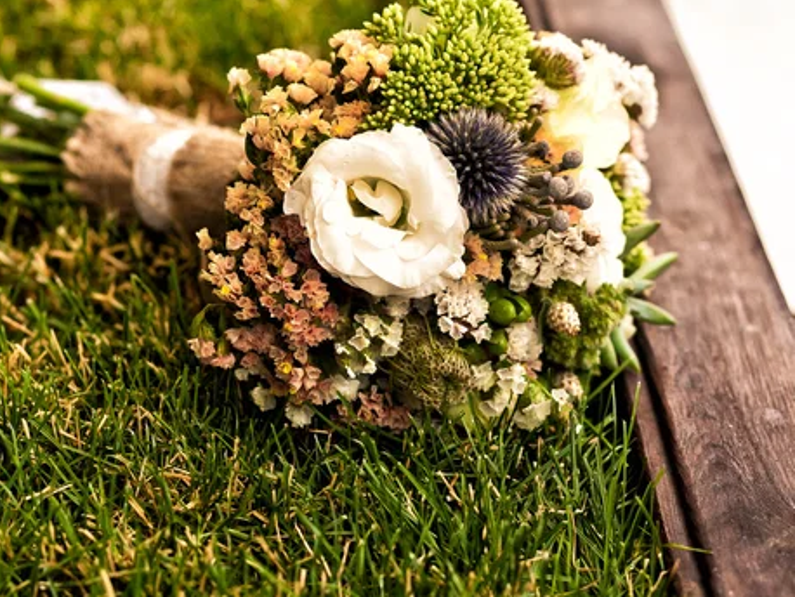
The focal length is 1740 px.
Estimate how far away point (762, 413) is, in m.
0.713
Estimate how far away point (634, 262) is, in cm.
74.0
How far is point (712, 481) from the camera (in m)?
0.687
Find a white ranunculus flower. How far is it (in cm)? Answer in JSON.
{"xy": [382, 212], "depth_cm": 65.5}
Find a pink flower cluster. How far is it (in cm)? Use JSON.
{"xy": [278, 240], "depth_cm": 68.2}
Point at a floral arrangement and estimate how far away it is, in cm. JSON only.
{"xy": [386, 209], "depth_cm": 65.5}
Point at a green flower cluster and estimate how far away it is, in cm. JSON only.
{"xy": [453, 54], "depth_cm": 67.4}
